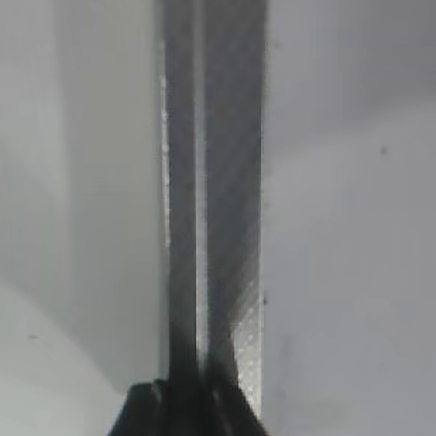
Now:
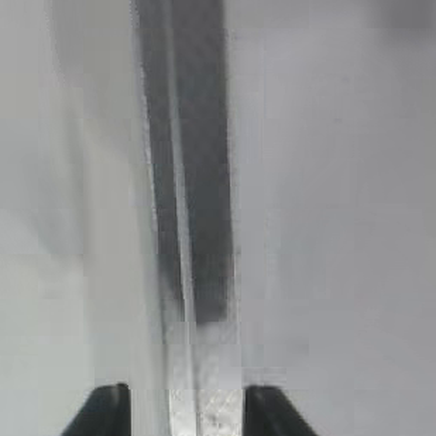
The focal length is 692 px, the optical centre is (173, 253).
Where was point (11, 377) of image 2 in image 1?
out of view
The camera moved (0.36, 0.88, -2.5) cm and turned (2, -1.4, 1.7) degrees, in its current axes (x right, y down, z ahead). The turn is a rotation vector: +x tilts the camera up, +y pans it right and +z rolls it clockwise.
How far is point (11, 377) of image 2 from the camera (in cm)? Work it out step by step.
Match in image 1: out of view, so can't triangulate
Estimated depth ≈ 14.7 cm
